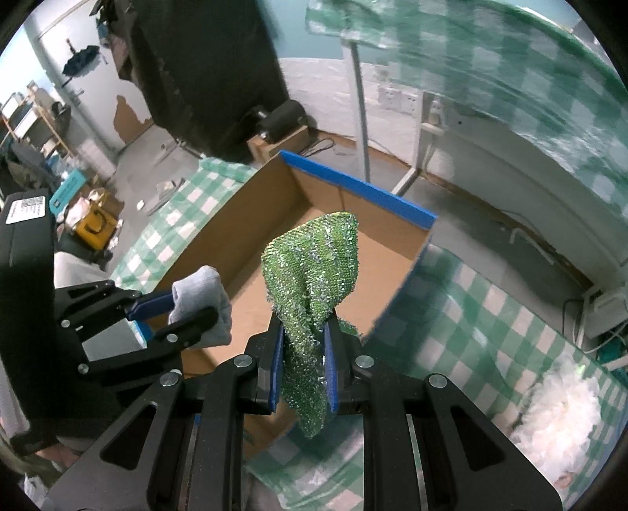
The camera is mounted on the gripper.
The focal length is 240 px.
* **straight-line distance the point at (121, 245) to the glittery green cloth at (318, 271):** 1.42 m
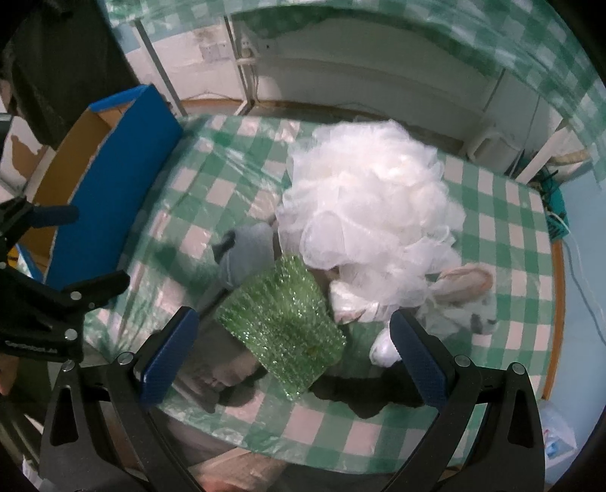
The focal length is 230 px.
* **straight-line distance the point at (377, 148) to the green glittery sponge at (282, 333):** 0.15 m
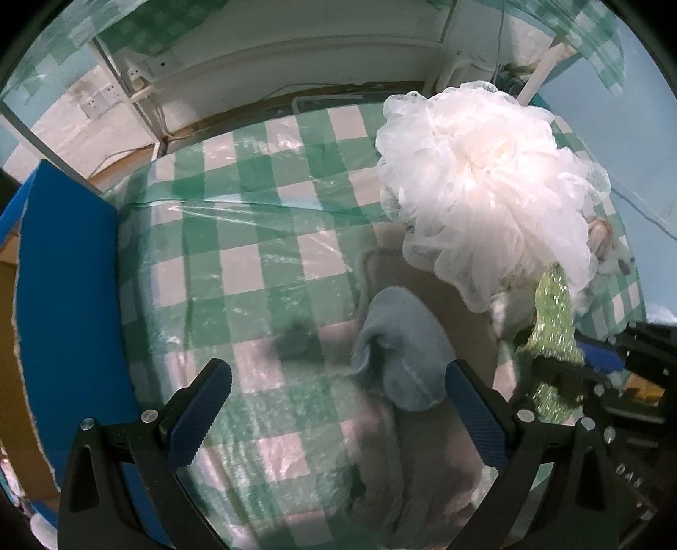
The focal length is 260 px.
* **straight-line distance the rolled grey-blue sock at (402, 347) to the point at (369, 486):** 0.12 m
